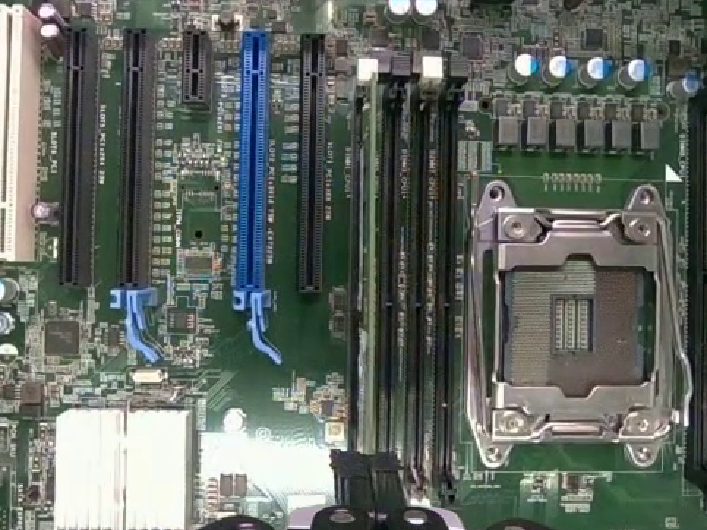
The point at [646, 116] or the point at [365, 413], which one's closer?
point at [365, 413]
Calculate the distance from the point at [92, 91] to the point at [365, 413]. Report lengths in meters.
0.148
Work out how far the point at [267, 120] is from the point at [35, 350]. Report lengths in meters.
0.116
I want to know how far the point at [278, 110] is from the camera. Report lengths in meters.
0.208
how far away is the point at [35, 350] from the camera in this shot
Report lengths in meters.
0.202
